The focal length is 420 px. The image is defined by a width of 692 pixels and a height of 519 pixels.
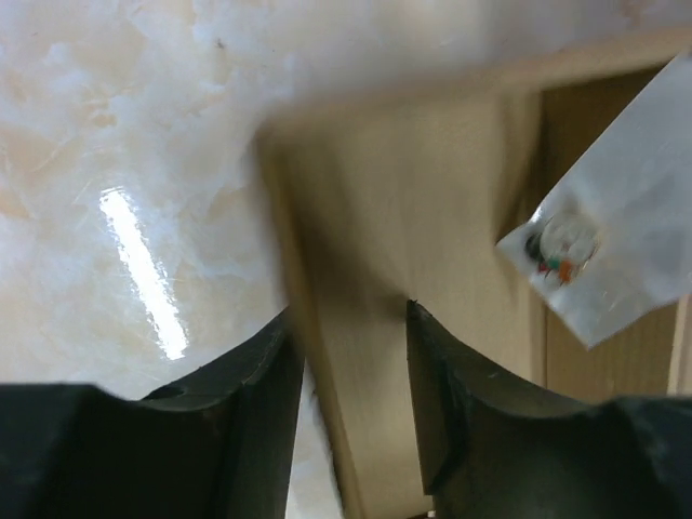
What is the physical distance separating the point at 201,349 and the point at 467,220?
0.368 ft

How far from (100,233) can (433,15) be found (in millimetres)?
136

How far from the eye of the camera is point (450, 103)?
0.145 metres

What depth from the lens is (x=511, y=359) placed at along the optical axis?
17.5 centimetres

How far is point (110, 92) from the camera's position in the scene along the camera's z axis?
136mm

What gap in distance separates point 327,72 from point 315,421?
13.4cm

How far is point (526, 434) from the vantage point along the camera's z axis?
46 millimetres

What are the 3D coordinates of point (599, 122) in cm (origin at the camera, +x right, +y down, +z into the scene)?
(8.2, -4.6, 13.9)

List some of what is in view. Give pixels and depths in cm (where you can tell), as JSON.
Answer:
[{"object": "cardboard wall", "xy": [411, 195], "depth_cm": 15.1}, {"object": "clear plastic packet", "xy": [616, 249]}]

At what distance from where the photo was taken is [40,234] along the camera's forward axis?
5.72 inches

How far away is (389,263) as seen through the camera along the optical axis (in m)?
0.158

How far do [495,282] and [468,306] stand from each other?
0.046 ft

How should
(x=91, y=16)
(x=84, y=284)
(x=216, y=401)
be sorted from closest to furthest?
(x=216, y=401) < (x=91, y=16) < (x=84, y=284)

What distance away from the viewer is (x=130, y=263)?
151mm

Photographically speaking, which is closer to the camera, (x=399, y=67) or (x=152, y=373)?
(x=399, y=67)

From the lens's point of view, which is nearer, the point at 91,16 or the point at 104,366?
the point at 91,16

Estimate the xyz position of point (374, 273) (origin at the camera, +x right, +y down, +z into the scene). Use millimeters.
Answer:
(9, 5, 158)

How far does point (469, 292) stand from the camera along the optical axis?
0.164 m
